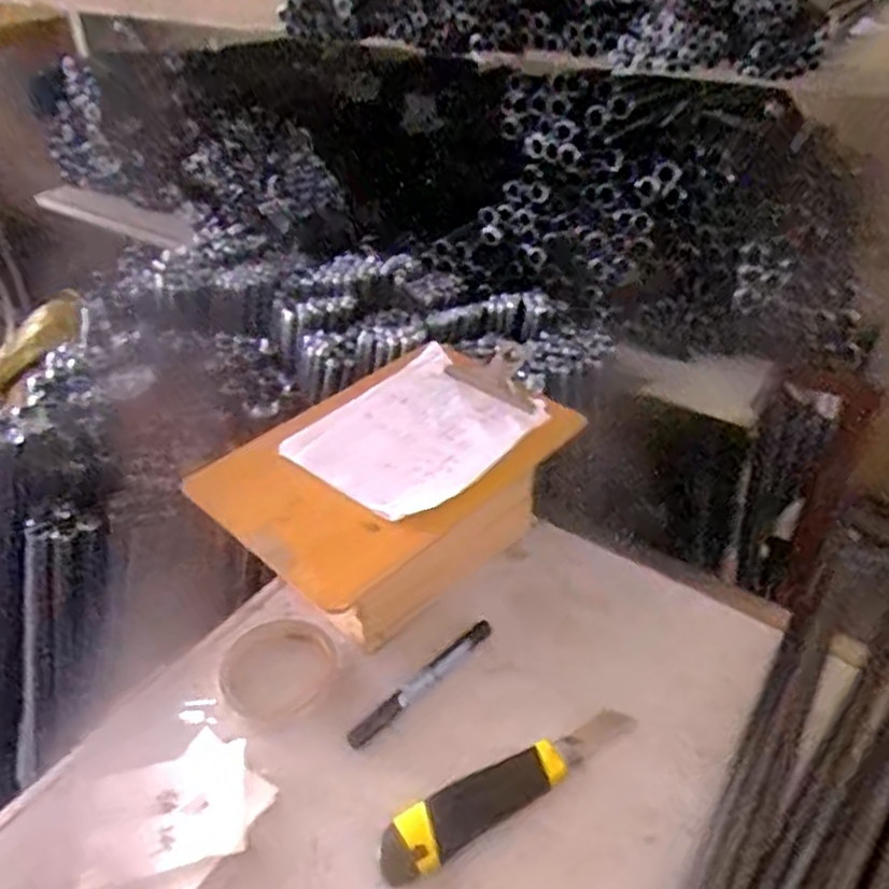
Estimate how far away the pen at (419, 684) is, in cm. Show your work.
Edge pixels: (349, 745), (489, 623)
Actual span parallel to the image plane ≈ 14.3 cm
Apparent span = sqrt((489 - 349)^2 + (745 - 623)^2) = 186 px
Focal length ≈ 770 px
Distance from the camera = focal length * actual span / apparent span = 770 * 14.3 / 186 = 59.2 cm
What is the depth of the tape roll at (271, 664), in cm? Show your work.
Edge pixels: (219, 670), (338, 670)
Actual span parallel to the image plane ≈ 9.3 cm
Apparent span = 338 - 219 = 119 px
Distance from the camera = focal length * actual span / apparent span = 770 * 9.3 / 119 = 60.2 cm
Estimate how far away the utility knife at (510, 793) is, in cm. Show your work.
Edge pixels: (380, 872), (612, 709)
Actual span parallel to the image plane ≈ 19.7 cm
Apparent span = sqrt((612 - 380)^2 + (872 - 709)^2) = 284 px
Distance from the camera = focal length * actual span / apparent span = 770 * 19.7 / 284 = 53.4 cm
